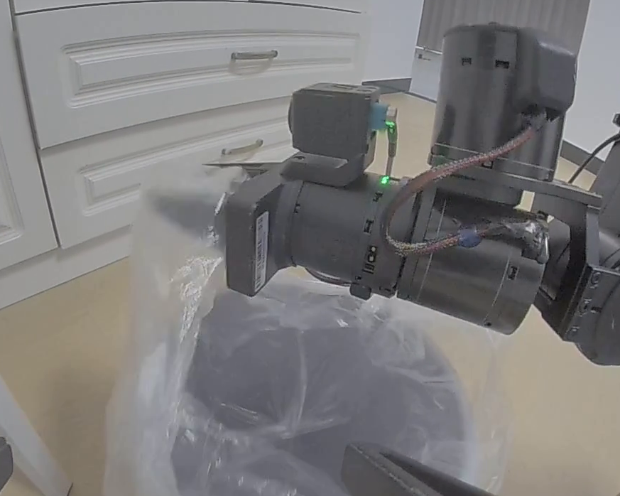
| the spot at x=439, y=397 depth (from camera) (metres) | 0.276 |
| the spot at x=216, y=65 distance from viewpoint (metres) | 0.574 |
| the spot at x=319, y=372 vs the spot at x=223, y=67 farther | spot at x=223, y=67 |
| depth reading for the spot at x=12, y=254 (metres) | 0.433 |
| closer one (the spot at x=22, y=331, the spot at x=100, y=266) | spot at x=22, y=331 |
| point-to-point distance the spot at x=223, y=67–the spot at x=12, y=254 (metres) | 0.471 |
